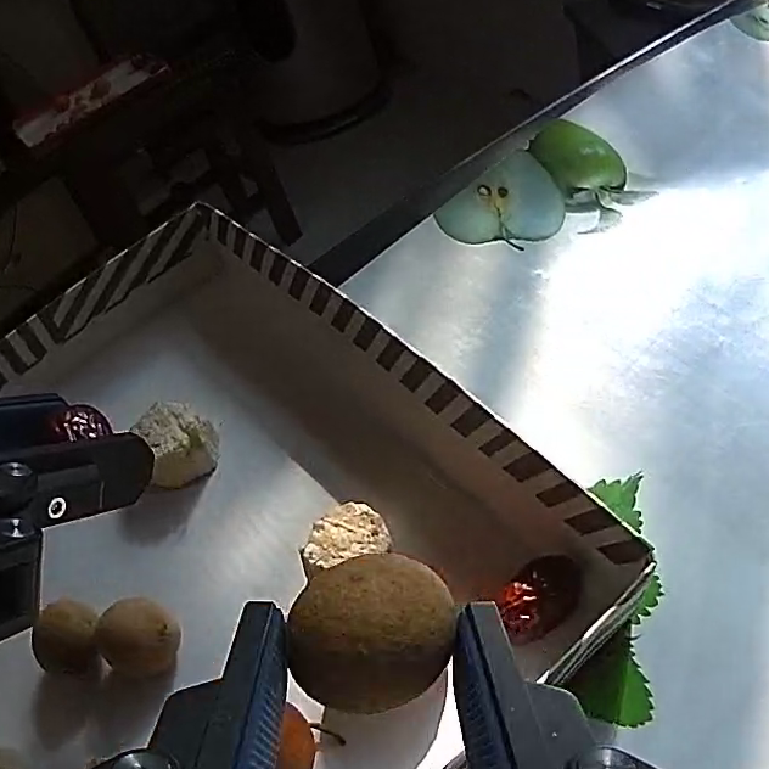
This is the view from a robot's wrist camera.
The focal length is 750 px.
(1) What's the actual width across the brown round fruit @ (x=372, y=624) (centimetres)? Just the number.
Solution: 2.5
(2) Depth of the brown round fruit @ (x=372, y=624) from the viewer (centimetres)? Just the number.
Solution: 10.9
